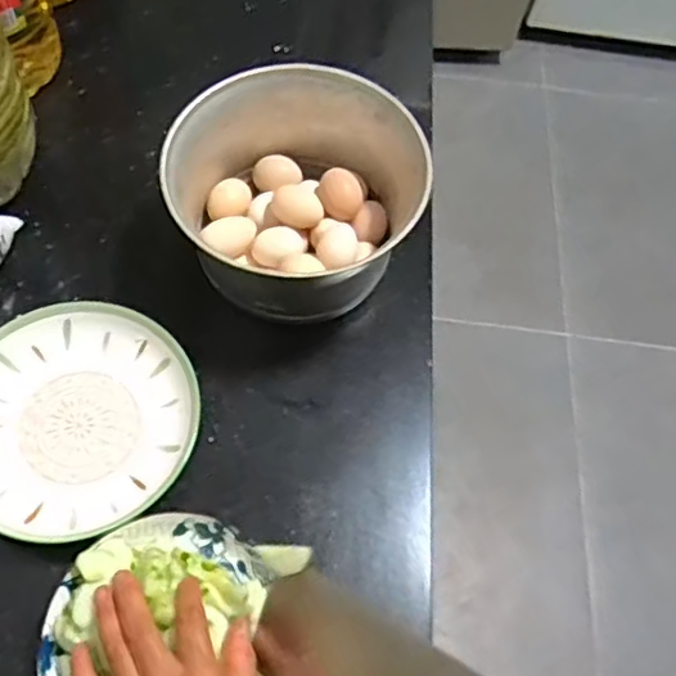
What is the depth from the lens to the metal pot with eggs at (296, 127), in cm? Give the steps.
Edges: (159, 188), (433, 188)
Physical size across the view ≈ 24.5 cm
Size in pixels = 433 - 159 = 274 px
Focal length ≈ 720 px
Depth = focal length * physical size / size in pixels = 720 * 24.5 / 274 = 64.4 cm
